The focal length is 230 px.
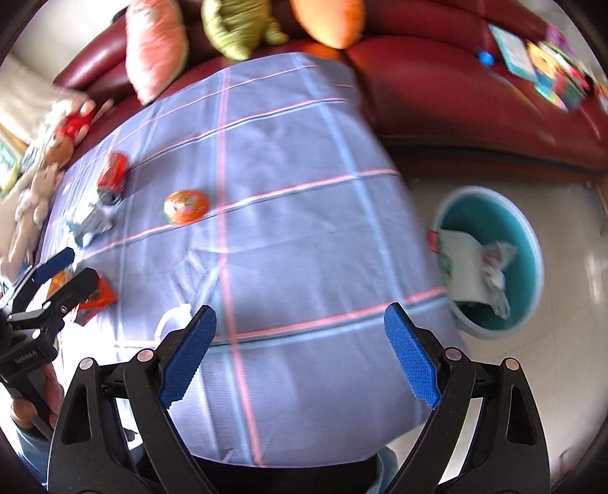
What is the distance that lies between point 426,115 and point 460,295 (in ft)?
1.299

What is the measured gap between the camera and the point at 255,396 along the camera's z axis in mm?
184

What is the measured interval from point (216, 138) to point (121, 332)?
31.6cm

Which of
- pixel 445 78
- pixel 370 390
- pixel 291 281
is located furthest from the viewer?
pixel 445 78

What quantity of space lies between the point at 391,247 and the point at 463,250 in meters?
0.238

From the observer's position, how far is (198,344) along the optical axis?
0.294ft

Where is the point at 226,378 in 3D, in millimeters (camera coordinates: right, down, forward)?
(-73, 131, 194)

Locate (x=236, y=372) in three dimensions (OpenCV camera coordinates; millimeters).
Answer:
(-61, 123, 195)

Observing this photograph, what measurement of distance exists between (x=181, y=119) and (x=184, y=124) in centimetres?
2.5

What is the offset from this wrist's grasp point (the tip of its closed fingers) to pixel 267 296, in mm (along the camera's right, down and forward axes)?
(-33, 13, 90)

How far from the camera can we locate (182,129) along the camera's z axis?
35.6 cm

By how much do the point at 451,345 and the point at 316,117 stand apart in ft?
1.084

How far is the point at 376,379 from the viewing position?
0.576 ft

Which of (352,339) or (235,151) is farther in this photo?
(235,151)

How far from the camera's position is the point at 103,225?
0.942 ft

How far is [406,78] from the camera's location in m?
0.432

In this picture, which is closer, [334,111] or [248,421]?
[248,421]

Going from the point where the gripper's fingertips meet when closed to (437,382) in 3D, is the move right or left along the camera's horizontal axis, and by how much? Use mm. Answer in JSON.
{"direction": "right", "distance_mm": 46}

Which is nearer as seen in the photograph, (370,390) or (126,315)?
(370,390)

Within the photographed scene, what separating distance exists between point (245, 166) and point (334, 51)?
61.6cm

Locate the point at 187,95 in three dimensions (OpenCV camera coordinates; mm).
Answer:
(-260, -345, 413)

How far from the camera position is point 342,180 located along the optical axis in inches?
10.05

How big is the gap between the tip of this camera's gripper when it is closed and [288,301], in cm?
8.8

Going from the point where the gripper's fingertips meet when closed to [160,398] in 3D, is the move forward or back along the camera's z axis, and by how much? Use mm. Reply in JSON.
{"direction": "back", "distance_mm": 75}

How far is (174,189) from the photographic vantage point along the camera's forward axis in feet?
0.967

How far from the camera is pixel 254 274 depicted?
229mm

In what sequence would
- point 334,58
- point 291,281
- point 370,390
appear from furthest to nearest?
point 334,58, point 291,281, point 370,390
